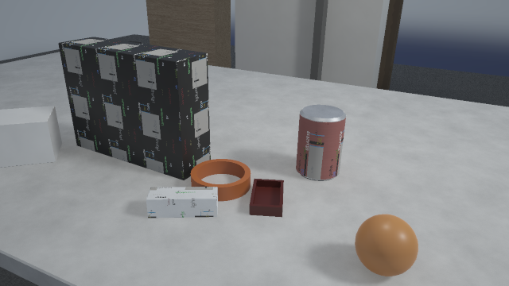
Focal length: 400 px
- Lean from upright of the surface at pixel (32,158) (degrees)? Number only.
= 0
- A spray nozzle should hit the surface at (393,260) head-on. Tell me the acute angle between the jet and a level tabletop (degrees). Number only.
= 10
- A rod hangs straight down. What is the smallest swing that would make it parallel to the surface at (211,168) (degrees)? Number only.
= 0
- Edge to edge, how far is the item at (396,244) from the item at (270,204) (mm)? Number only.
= 116
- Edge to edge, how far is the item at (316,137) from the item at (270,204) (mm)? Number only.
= 50
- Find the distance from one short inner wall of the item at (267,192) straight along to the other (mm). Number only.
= 68
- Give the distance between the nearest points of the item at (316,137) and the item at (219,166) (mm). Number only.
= 86
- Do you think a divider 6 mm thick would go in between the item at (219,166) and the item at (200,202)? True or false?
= True
